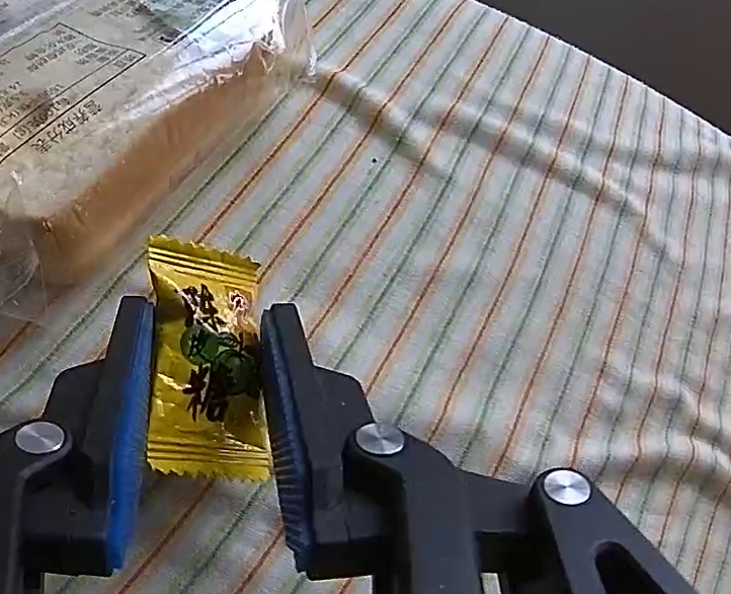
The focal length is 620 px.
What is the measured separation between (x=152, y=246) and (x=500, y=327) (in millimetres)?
92

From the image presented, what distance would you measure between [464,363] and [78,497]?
10.4 cm

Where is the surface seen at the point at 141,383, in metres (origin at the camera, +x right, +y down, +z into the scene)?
(-0.033, 0.014, 0.091)

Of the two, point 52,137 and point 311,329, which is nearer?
point 52,137

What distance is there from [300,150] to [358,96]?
0.102 ft

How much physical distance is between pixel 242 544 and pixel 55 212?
0.080 meters

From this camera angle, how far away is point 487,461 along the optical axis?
0.471 ft

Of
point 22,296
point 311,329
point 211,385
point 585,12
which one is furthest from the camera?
point 585,12

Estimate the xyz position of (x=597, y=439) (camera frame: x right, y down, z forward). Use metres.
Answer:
(0.062, 0.039, 0.153)

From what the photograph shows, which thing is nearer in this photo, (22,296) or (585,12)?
(22,296)

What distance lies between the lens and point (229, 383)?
108mm

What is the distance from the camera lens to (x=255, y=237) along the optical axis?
0.157 meters

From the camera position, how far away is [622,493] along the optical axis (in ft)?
0.484

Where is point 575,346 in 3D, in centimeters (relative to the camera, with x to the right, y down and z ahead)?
(5.8, 1.5, 16.5)

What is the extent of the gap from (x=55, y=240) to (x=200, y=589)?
8.0 cm

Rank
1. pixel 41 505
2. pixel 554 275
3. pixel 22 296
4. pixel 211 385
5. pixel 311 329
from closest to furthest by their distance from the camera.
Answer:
pixel 41 505
pixel 211 385
pixel 22 296
pixel 311 329
pixel 554 275

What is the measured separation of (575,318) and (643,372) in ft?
0.088

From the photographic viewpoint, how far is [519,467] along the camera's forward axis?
0.475ft

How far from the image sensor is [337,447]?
0.079m

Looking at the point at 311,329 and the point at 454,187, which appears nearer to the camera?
the point at 311,329

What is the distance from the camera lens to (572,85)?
22.1cm

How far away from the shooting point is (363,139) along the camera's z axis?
0.182 m

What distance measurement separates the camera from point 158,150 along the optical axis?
139mm
